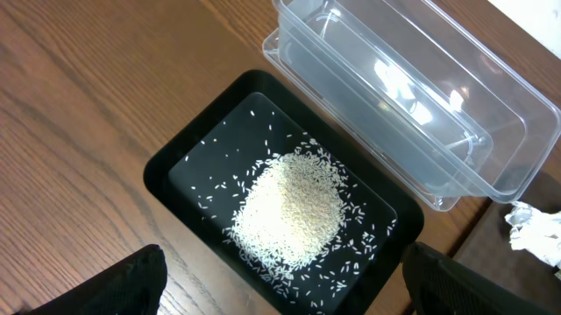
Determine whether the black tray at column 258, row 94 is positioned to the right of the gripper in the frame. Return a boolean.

false

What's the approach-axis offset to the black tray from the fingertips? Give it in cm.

29.4 centimeters

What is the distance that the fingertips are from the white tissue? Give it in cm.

40.4 centimeters

